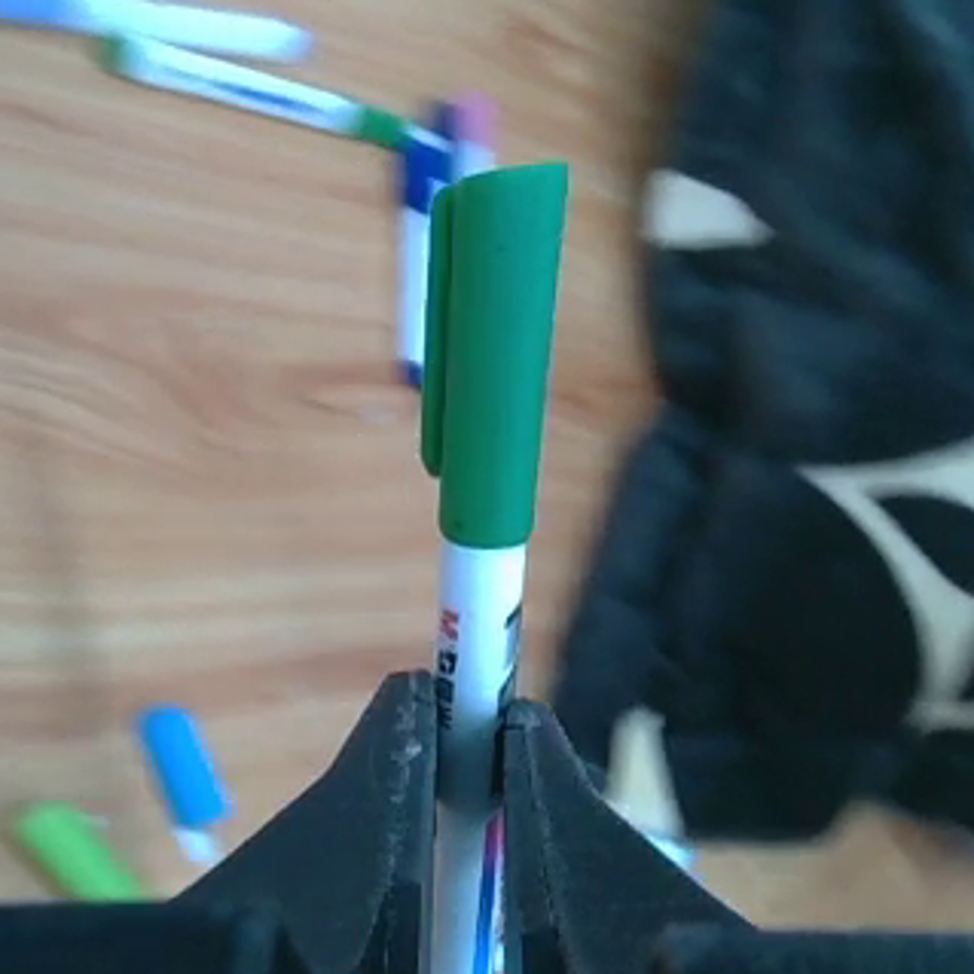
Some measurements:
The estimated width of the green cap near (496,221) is 1.3 cm.
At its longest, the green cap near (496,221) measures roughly 3.9 cm.
